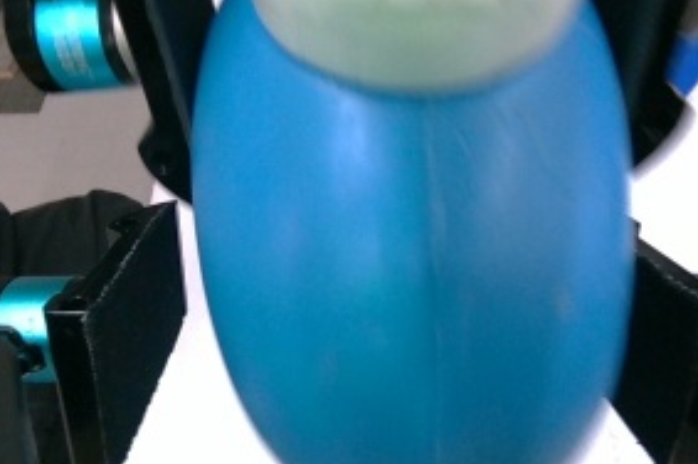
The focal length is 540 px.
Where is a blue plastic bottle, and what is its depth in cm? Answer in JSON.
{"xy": [415, 230], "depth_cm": 5.1}
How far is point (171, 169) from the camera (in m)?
0.097
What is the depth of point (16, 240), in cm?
42.7
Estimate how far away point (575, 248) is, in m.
0.054
